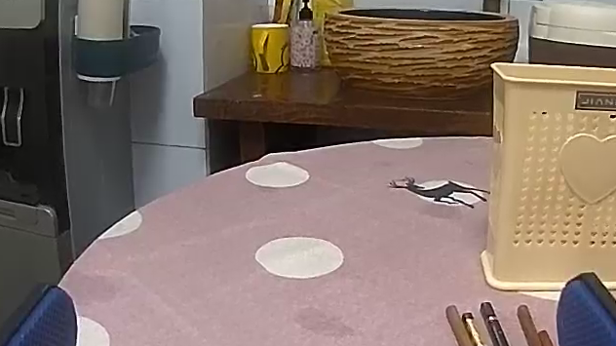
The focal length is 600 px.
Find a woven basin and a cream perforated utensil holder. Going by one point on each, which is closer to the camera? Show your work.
Woven basin: at (388, 50), depth ≈ 102.0 cm
Cream perforated utensil holder: at (588, 146), depth ≈ 37.2 cm
Comparison: 37.2 < 102.0
Closer: cream perforated utensil holder
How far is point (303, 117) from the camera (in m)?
1.032
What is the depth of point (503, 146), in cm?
38.8
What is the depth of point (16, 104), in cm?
92.5
